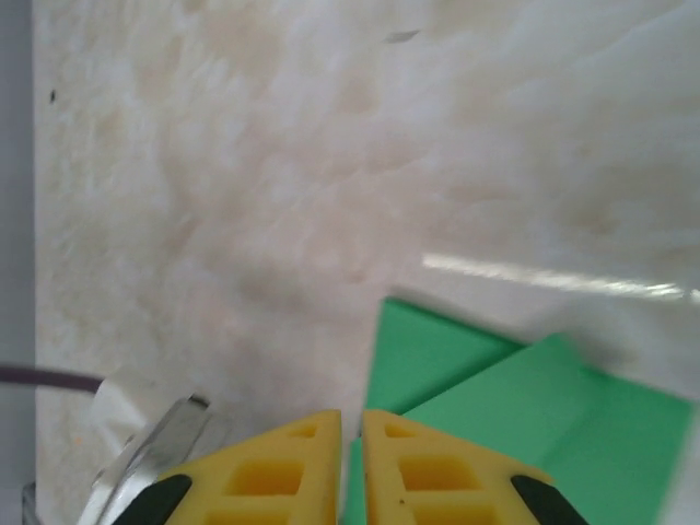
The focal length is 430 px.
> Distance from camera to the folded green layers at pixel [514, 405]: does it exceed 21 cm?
Nope
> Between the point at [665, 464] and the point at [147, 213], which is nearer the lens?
The point at [665, 464]
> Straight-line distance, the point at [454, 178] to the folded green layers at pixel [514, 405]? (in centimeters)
7.4 cm
